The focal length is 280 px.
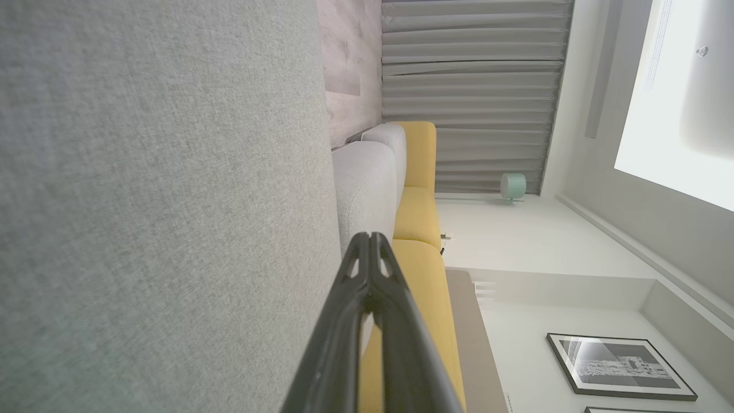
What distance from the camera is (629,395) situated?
1.321m

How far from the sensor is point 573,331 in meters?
1.761

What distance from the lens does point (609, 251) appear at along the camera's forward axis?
217.8 cm

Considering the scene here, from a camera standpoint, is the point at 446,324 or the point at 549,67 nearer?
the point at 446,324

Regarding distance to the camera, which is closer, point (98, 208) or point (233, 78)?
point (98, 208)

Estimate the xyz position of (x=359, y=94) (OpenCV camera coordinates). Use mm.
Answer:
(-58, -963, 2153)

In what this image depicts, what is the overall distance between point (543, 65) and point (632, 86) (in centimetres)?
95.2

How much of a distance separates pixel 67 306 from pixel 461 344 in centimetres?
154.6

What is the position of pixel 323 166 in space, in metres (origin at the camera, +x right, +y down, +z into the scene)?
(-0.050, -0.061, 0.323)

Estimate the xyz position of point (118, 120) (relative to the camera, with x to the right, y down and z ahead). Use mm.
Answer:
(-90, -36, 98)

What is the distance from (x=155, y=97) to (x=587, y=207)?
3.796m

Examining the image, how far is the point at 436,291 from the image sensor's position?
1.308 meters

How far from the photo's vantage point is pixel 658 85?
2255mm

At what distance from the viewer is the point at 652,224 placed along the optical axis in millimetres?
2120

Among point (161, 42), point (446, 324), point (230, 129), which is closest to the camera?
point (161, 42)

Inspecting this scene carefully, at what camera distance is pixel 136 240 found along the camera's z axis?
0.350 feet

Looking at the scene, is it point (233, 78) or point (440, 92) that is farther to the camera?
point (440, 92)

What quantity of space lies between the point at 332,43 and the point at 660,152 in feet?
9.146

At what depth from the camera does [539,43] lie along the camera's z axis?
118.25 inches

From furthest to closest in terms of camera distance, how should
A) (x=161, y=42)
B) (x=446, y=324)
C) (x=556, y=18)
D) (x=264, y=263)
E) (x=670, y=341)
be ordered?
1. (x=556, y=18)
2. (x=670, y=341)
3. (x=446, y=324)
4. (x=264, y=263)
5. (x=161, y=42)

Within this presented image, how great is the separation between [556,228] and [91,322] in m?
3.160

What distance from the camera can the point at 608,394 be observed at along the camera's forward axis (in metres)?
1.337

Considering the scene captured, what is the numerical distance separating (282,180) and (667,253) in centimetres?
291.7
